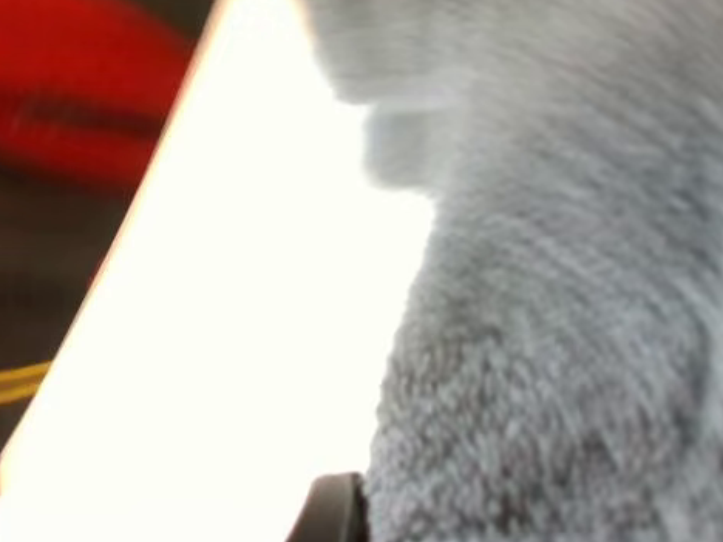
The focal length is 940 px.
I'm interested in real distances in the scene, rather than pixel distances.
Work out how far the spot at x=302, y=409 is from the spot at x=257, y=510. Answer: The straight-line distance between the spot at x=302, y=409 and the spot at x=257, y=510 is 47mm.
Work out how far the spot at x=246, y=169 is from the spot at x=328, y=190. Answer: The straight-line distance between the spot at x=246, y=169 and the spot at x=328, y=190 is 74mm.
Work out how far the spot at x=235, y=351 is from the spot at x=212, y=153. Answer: The straight-line distance between the spot at x=235, y=351 and the spot at x=212, y=153 is 93mm.
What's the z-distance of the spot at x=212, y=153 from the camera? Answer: Seen from the camera, the spot at x=212, y=153 lies at a depth of 404mm.
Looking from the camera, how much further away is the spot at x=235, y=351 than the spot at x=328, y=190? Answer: How much farther the spot at x=235, y=351 is than the spot at x=328, y=190 from the camera: 55mm.
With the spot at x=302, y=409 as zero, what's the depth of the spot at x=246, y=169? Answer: The spot at x=246, y=169 is farther from the camera than the spot at x=302, y=409 by 58mm.
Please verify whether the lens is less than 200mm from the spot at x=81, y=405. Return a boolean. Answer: false
